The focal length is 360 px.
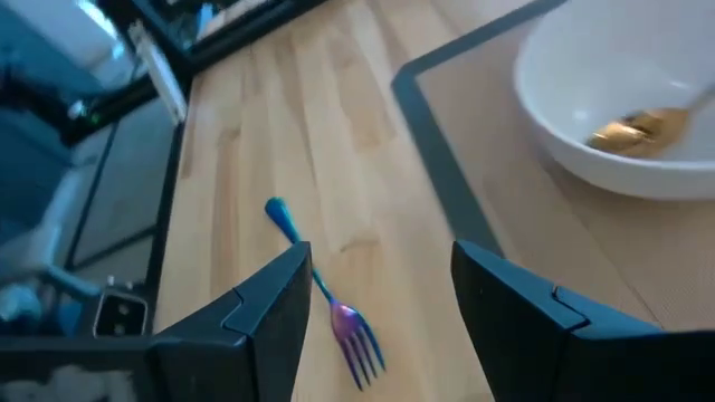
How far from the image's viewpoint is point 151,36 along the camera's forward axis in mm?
522

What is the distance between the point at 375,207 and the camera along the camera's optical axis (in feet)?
0.99

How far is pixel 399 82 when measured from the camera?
1.229 feet

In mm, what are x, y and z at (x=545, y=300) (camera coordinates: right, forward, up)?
(36, 68, -20)

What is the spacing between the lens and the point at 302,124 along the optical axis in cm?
40.7

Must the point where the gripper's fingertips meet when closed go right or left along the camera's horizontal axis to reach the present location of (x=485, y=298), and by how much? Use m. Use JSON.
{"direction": "right", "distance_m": 0.020}

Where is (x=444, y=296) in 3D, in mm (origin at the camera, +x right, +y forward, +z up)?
(59, 240, -66)

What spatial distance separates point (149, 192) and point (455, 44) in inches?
18.20

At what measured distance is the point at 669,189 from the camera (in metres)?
0.17

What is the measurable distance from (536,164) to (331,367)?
205 millimetres

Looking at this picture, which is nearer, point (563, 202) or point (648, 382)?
point (648, 382)

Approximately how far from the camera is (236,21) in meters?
0.59

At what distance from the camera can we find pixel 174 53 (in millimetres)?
554

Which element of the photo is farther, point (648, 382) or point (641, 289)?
point (641, 289)

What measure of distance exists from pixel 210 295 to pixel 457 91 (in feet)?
0.96

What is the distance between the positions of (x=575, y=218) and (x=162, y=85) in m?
0.54

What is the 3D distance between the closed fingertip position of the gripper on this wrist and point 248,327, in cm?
5.7

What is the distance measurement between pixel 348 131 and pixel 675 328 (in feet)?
0.94

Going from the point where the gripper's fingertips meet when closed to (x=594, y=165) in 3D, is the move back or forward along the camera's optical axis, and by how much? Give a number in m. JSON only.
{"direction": "forward", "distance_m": 0.071}

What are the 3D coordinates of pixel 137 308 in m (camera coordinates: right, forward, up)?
(-0.196, 0.324, -0.101)

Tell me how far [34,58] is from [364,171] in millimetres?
3817

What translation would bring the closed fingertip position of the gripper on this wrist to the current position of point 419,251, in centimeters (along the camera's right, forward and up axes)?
(3.6, 15.5, -2.1)

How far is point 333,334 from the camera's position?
0.845 ft

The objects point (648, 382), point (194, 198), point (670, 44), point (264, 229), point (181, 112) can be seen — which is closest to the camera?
point (648, 382)

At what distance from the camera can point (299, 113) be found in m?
0.42

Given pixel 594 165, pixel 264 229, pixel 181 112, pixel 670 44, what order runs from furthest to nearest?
1. pixel 181 112
2. pixel 264 229
3. pixel 670 44
4. pixel 594 165

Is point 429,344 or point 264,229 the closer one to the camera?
point 429,344
